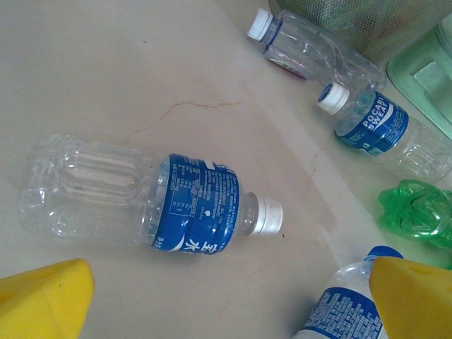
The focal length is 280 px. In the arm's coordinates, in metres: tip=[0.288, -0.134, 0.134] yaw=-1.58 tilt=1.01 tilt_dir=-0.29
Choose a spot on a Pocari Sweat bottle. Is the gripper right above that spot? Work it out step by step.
Pocari Sweat bottle: pixel (93, 191)
Where the gripper would land: (160, 296)
Error right in the image ≈ -0.057 m
Error up in the image ≈ 0.068 m
Image right, in the arm's axes = (cos(yaw), sin(yaw)) = (cos(-1.58), sin(-1.58)) = (-0.009, -1.000)
Image up, in the arm's axes = (-sin(yaw), cos(yaw)) = (1.000, -0.009)
Move = error right × image right + error up × image up = -0.057 × (-0.009, -1.000) + 0.068 × (1.000, -0.009) = (0.069, 0.056) m
Goal = tip + move = (0.288, -0.134) + (0.069, 0.056) = (0.357, -0.078) m
Length of the move = √(0.069² + 0.056²) = 0.089 m
Lined up (within 0.02 m)? 0.089 ≥ 0.02, so no
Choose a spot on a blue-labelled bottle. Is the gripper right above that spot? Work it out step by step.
Blue-labelled bottle: pixel (372, 125)
Where the gripper would land: (160, 296)
Error right in the image ≈ 0.193 m
Error up in the image ≈ 0.165 m
Image right, in the arm's axes = (cos(yaw), sin(yaw)) = (cos(-1.58), sin(-1.58)) = (-0.009, -1.000)
Image up, in the arm's axes = (-sin(yaw), cos(yaw)) = (1.000, -0.009)
Move = error right × image right + error up × image up = 0.193 × (-0.009, -1.000) + 0.165 × (1.000, -0.009) = (0.163, -0.194) m
Goal = tip + move = (0.288, -0.134) + (0.163, -0.194) = (0.451, -0.328) m
Length of the move = √(0.163² + (-0.194)²) = 0.253 m
Lined up (within 0.02 m)? 0.253 ≥ 0.02, so no
